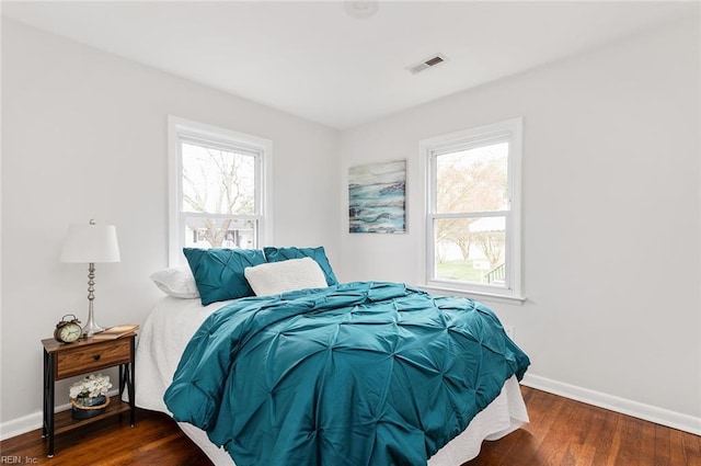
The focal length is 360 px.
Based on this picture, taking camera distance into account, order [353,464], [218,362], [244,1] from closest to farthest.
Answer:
[353,464] → [218,362] → [244,1]

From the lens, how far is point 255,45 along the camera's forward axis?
95.1 inches

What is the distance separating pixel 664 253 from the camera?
2.26 m

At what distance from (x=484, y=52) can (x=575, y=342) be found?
2.18 metres

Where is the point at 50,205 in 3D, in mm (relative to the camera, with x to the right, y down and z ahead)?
(-1873, -171, 2252)

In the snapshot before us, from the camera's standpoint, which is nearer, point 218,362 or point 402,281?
point 218,362

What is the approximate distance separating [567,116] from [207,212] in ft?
9.73

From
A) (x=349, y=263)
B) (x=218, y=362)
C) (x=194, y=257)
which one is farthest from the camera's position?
(x=349, y=263)

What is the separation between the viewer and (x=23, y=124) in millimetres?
2158

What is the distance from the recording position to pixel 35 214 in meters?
2.20

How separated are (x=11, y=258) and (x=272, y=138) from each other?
86.0 inches

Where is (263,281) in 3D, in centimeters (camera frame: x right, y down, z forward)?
(-60, 33, 248)

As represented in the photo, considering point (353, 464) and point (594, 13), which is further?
point (594, 13)

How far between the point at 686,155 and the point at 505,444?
203 centimetres

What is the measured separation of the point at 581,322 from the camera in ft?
8.51

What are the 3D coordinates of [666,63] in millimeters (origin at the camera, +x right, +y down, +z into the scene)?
(1973, -1060, 2248)

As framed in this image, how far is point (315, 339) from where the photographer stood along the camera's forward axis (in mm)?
1457

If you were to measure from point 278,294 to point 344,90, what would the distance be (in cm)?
190

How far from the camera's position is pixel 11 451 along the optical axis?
196cm

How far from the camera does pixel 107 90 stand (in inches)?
98.5

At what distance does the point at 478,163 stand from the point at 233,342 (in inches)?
101

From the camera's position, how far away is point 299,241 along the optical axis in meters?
3.81

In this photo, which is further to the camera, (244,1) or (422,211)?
(422,211)
